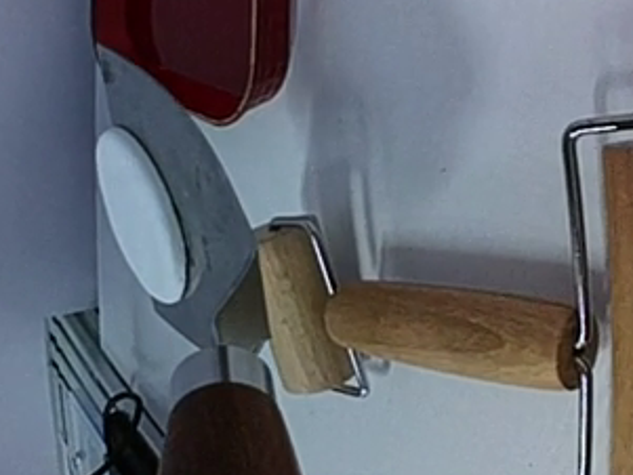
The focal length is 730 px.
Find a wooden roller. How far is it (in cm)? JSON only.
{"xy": [522, 335], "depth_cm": 17.3}
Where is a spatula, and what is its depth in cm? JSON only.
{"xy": [228, 452], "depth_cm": 10.1}
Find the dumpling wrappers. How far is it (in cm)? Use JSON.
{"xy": [148, 217], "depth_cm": 19.3}
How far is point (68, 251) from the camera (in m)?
0.526
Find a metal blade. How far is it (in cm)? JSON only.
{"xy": [223, 225], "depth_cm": 16.7}
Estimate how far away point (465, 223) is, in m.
0.216
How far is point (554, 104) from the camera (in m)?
0.181
